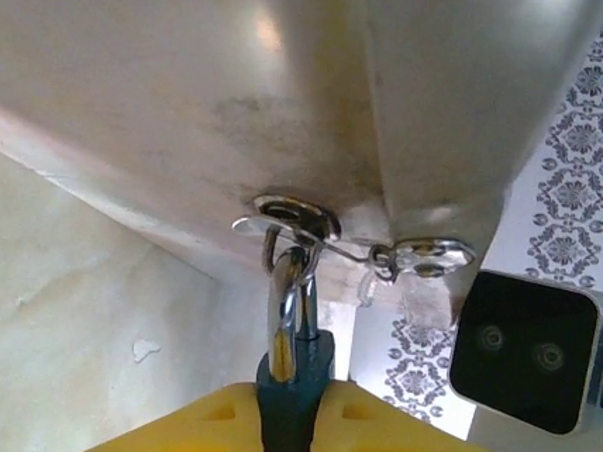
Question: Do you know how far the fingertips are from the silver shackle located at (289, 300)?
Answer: 2.1 centimetres

